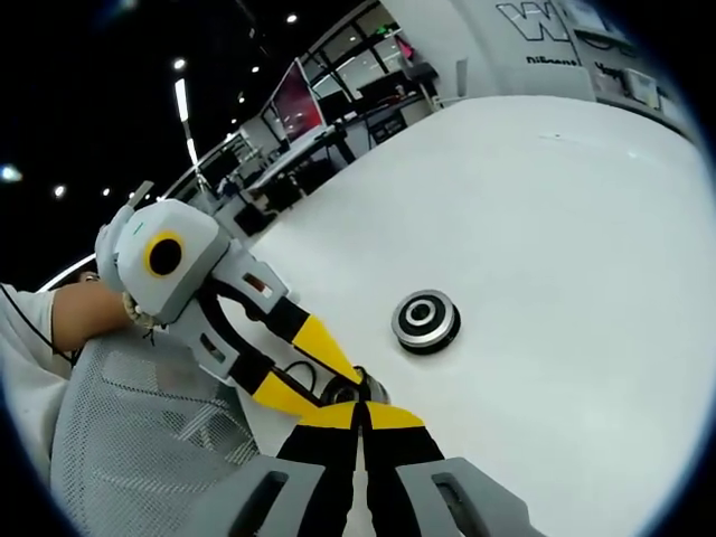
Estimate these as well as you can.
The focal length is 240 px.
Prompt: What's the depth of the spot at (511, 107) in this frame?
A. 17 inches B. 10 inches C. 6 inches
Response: A. 17 inches

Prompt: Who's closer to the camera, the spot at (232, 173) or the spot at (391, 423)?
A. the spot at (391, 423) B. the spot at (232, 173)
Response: A. the spot at (391, 423)

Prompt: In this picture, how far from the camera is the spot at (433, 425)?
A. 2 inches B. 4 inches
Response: B. 4 inches

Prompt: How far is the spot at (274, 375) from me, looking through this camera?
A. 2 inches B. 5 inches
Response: B. 5 inches

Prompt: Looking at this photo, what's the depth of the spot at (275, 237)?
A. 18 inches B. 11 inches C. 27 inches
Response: A. 18 inches

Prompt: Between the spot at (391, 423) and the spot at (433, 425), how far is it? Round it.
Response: 2 inches

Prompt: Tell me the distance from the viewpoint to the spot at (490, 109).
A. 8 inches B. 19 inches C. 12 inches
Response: B. 19 inches

